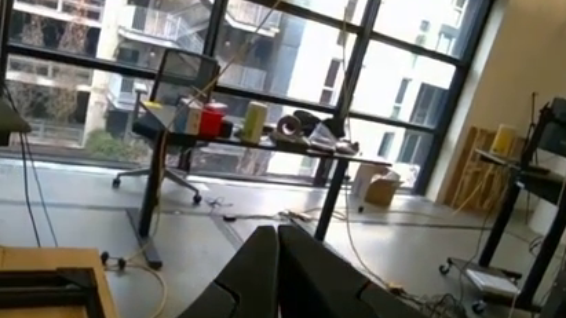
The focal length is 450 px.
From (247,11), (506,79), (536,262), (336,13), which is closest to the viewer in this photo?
(536,262)

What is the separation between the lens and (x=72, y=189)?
10.025 feet

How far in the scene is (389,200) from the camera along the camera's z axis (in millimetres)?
4933

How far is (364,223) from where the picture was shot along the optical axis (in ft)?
13.622

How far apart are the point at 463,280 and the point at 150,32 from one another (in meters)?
3.008

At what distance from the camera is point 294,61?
4214mm

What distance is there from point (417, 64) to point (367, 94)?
70.8 cm

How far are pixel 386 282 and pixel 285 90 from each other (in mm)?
2015

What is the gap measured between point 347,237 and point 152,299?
1.936 m

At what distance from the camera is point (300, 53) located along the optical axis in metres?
4.232

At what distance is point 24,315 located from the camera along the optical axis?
23.88 inches

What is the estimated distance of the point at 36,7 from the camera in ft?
10.024

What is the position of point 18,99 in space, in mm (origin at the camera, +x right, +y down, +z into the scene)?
(-1996, -448, 3179)

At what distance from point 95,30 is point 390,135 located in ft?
11.003

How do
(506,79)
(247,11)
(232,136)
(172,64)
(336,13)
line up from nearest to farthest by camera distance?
(232,136)
(172,64)
(247,11)
(336,13)
(506,79)

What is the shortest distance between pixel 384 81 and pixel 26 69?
350.7cm

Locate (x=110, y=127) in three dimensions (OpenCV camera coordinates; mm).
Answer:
(-1417, -260, 3547)

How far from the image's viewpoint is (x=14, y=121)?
0.995m

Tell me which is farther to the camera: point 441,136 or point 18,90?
point 441,136

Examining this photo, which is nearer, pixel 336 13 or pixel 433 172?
pixel 336 13

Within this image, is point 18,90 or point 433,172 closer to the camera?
point 18,90

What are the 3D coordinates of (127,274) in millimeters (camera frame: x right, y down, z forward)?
(-822, 610, 2273)

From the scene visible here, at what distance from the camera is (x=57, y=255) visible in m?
0.756
